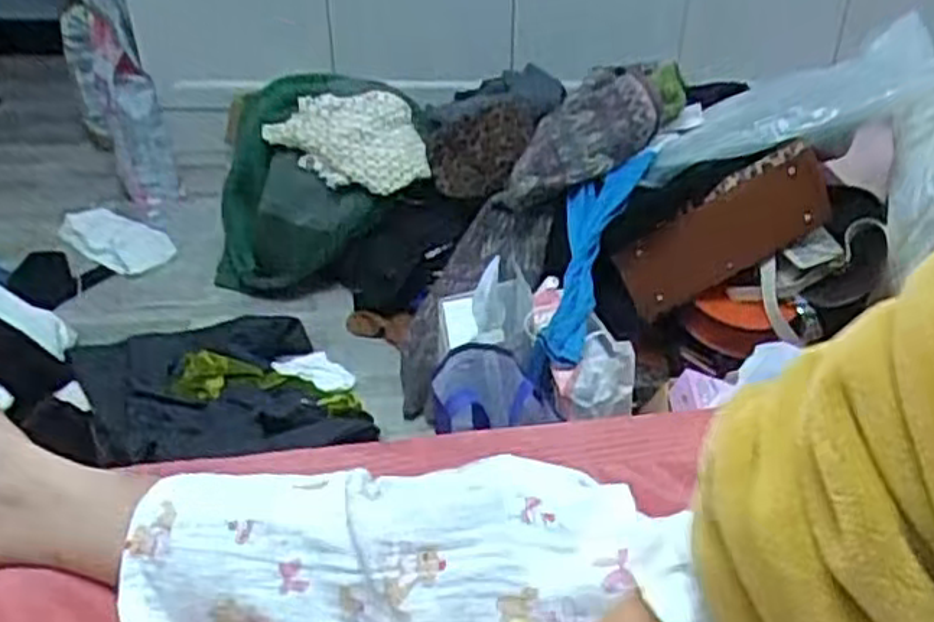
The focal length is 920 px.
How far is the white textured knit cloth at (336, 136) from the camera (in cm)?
161.6
